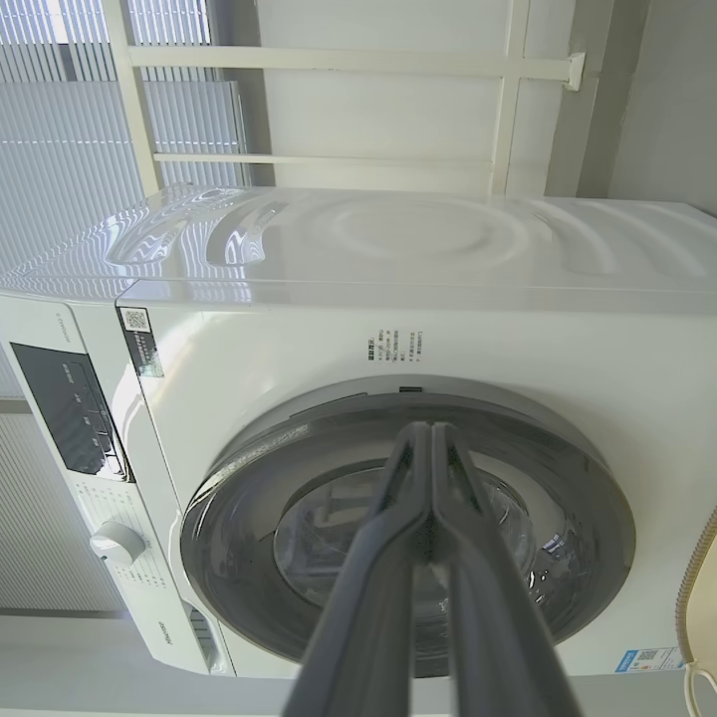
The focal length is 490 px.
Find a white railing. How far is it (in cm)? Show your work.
Location: (516, 68)
Edge pixels: (121, 97), (517, 97)
Apparent span = 517 - 121 = 396 px
Actual span: about 79.1 cm
Distance from the camera = focal length * actual span / apparent span = 490 * 79.1 / 396 = 97.9 cm
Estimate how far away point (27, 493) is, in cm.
147.9
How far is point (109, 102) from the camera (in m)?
1.00
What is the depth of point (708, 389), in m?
0.44
